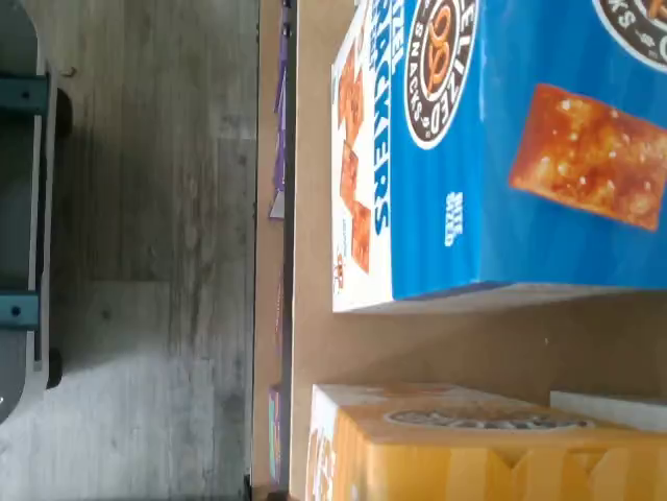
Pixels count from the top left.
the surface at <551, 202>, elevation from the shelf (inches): 8.5
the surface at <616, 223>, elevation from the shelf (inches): 8.5
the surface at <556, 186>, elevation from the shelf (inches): 8.5
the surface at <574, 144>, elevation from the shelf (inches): 8.5
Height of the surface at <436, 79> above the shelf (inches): 6.9
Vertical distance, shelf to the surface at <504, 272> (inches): 8.4
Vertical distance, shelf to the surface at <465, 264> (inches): 7.9
